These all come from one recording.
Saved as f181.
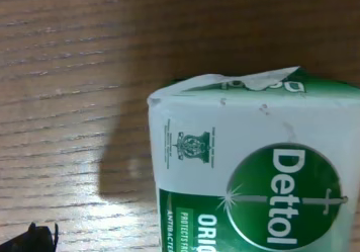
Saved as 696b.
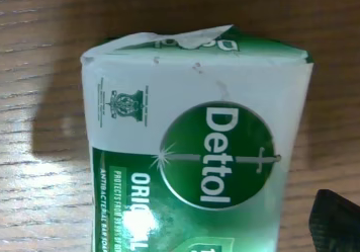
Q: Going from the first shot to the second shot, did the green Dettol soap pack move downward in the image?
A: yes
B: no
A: B: no
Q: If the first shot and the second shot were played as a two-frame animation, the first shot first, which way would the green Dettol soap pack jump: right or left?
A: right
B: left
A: B: left
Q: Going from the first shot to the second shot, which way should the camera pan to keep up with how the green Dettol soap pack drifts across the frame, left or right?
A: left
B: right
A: A: left
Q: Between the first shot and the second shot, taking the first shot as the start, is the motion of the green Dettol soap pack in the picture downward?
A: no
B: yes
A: A: no
